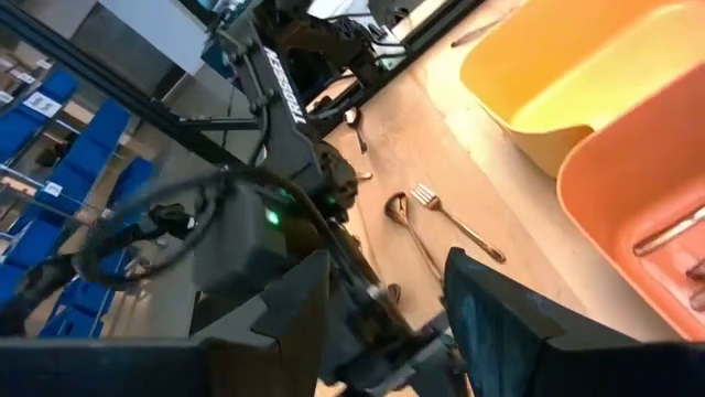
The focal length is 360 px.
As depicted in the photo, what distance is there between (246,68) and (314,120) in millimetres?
413

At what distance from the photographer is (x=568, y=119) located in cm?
42.4

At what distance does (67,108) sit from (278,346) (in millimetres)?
4617

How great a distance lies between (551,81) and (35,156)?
14.194 ft

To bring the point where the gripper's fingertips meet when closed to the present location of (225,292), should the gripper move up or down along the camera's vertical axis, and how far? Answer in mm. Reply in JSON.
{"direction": "down", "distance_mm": 37}

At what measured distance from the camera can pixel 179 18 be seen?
4.534 metres

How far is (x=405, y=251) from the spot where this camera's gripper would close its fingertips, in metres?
0.383

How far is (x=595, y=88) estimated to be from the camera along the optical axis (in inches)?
16.62

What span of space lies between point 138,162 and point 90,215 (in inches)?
31.72

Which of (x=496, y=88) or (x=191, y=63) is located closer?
(x=496, y=88)

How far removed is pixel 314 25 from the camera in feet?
1.732

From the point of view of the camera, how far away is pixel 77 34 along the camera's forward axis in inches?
173.90

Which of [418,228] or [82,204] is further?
[82,204]

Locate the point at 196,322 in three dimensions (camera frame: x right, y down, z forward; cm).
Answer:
(-112.3, 86.8, 251.3)

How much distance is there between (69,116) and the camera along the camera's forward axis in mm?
3536

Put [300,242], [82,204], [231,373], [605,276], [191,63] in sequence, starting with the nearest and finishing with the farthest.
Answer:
[231,373], [300,242], [605,276], [82,204], [191,63]

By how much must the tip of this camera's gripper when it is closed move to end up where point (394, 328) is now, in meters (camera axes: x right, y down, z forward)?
(0.015, 0.061, 0.113)

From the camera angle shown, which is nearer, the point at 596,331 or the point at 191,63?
the point at 596,331

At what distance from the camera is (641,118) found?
0.857 feet

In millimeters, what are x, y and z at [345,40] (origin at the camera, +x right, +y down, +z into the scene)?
(-16, -282, 624)

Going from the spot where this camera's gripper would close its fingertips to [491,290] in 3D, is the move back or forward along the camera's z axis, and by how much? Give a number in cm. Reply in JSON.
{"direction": "back", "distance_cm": 3.3}

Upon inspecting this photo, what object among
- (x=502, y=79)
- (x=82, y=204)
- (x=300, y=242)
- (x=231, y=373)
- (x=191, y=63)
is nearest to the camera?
(x=231, y=373)

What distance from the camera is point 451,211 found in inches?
18.50

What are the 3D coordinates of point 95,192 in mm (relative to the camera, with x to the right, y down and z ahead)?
(-2607, -82, 3538)

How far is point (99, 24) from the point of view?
4431mm

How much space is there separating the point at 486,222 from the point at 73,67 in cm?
71.7

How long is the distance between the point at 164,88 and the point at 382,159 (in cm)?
526.8
